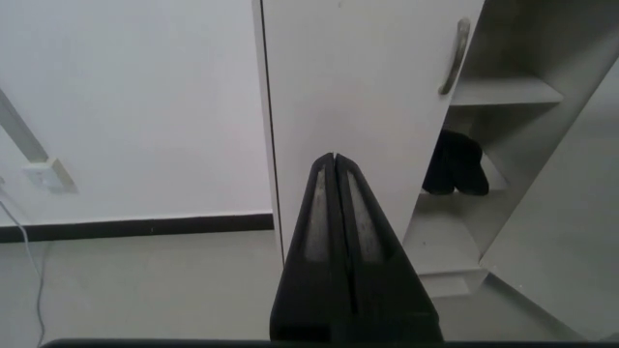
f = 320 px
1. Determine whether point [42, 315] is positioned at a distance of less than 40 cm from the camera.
No.
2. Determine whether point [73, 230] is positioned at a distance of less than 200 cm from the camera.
Yes.
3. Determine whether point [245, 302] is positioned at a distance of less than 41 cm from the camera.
No.
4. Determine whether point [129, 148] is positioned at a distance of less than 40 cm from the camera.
No.
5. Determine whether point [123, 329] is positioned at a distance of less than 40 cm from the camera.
No.
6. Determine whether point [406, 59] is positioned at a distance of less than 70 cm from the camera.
Yes.
